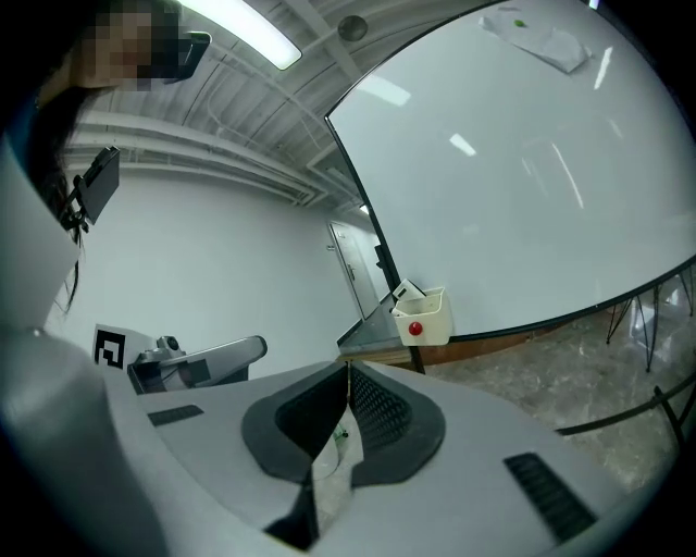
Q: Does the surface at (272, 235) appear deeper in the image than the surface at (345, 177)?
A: No
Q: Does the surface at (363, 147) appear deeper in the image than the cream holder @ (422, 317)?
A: Yes
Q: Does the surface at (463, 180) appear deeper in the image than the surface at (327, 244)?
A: No
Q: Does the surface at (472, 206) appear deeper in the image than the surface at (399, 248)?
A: No
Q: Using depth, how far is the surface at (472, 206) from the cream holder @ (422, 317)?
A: The direct distance between the surface at (472, 206) and the cream holder @ (422, 317) works out to 27.8 cm.
